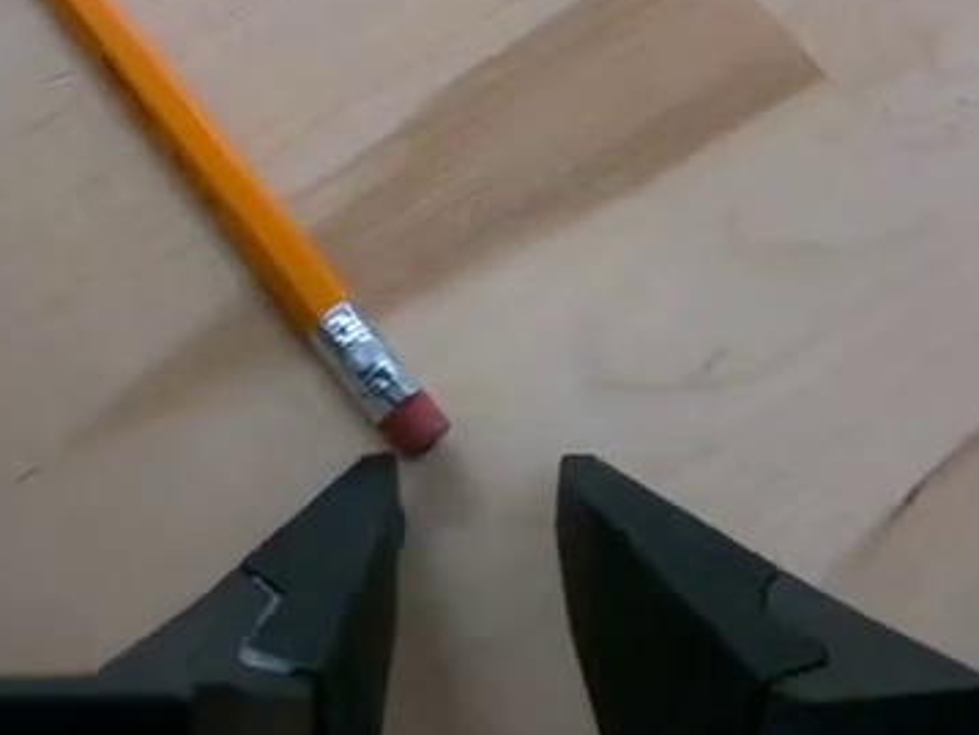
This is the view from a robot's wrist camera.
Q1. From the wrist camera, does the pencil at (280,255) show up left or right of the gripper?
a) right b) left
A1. b)

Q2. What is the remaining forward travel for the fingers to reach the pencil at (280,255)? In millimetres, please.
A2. 9 millimeters

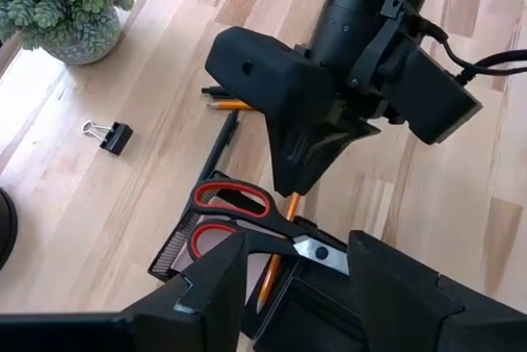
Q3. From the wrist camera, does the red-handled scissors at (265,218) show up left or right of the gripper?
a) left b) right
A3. a)

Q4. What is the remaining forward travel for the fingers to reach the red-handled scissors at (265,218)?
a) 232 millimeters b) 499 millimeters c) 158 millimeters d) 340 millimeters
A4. c)

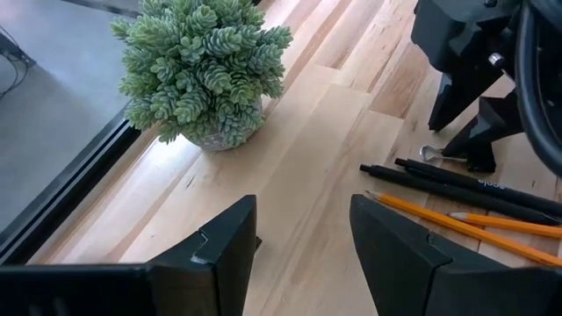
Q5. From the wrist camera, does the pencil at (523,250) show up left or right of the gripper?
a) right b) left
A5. a)

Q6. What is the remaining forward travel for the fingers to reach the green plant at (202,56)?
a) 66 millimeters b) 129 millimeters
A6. b)

